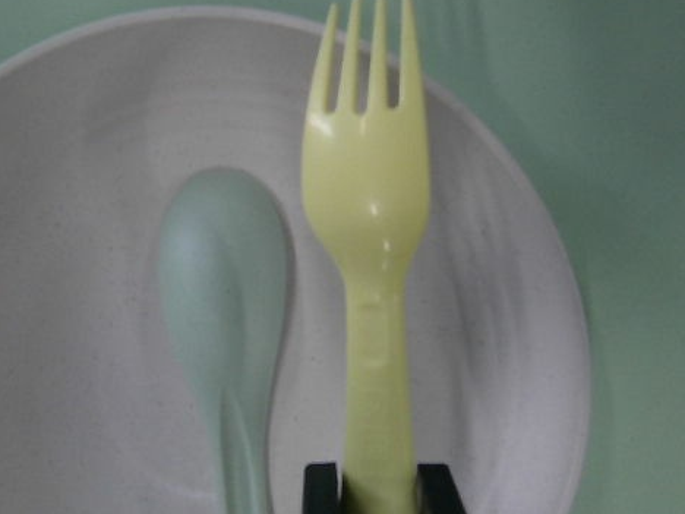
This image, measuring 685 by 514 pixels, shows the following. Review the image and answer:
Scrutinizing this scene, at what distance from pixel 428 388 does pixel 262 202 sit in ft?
0.242

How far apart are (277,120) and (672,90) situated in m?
0.115

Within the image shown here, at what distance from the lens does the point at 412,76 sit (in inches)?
6.04

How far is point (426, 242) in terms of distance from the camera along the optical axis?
19.9cm

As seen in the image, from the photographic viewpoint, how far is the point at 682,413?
0.686 ft

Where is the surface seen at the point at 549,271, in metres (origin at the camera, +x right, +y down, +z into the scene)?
(0.056, 0.004, 0.186)

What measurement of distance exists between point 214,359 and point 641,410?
130 millimetres

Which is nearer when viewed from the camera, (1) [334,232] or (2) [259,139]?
(1) [334,232]

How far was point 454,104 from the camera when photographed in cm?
17.2

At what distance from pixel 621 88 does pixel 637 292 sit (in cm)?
6.0

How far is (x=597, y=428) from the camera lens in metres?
0.209

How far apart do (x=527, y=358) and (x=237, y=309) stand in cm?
8.5

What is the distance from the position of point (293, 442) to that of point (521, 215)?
9.4cm

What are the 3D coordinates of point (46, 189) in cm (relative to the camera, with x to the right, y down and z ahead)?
(-8.4, -1.9, 19.2)

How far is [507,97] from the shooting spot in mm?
198

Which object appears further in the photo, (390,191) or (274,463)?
(274,463)

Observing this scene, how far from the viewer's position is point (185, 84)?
0.611 feet

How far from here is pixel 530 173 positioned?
0.658ft

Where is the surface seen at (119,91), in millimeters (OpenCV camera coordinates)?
(-61, -45, 184)

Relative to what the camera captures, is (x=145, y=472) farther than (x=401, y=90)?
Yes

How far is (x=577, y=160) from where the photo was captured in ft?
0.657
